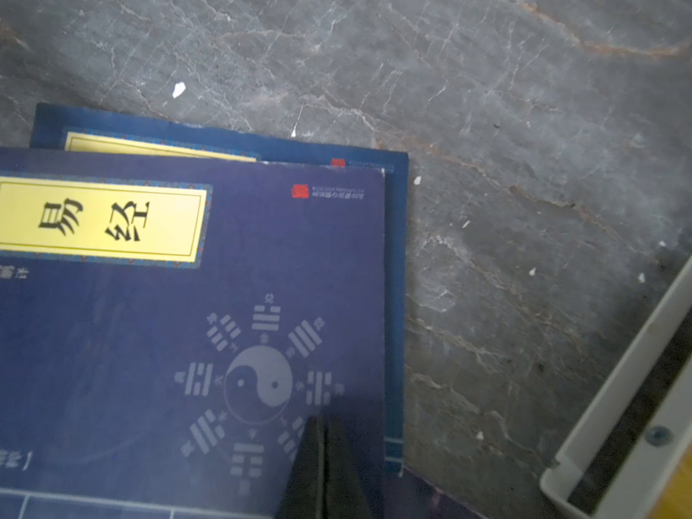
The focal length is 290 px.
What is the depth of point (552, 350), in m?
0.140
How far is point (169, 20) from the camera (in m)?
0.179
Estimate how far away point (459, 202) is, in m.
0.157
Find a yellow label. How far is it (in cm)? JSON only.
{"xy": [64, 217], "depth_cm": 12.2}
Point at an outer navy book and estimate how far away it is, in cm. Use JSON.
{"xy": [155, 299], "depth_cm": 11.3}
